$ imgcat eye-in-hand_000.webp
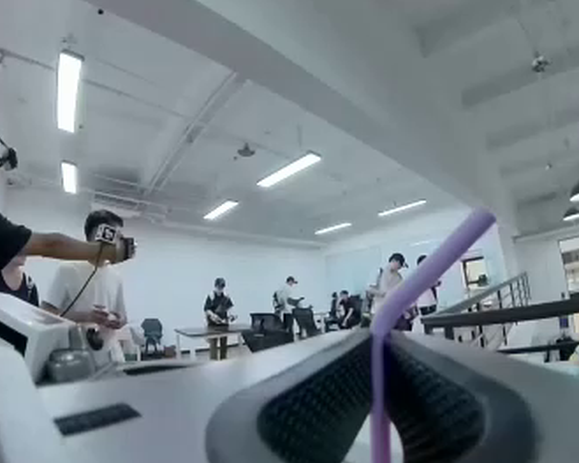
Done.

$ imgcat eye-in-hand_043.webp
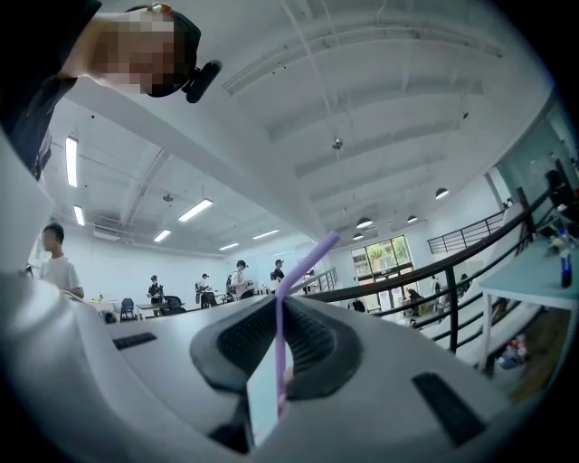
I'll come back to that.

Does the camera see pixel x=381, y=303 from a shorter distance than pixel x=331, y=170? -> no
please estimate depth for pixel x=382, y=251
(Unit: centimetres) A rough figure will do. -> 604 cm
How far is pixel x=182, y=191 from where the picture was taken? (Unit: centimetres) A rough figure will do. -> 314 cm
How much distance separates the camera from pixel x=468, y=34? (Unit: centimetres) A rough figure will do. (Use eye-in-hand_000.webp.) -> 177 cm
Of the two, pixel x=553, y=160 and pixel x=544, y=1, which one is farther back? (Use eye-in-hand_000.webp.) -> pixel x=553, y=160
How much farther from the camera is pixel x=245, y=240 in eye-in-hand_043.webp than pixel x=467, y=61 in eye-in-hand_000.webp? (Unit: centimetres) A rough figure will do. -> 429 cm
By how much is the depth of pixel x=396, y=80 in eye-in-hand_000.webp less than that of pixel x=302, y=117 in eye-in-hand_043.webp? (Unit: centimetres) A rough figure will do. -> 41 cm
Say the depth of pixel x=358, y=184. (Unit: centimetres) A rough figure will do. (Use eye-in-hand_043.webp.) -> 439 cm
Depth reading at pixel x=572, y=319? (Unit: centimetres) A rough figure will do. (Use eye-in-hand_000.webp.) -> 452 cm
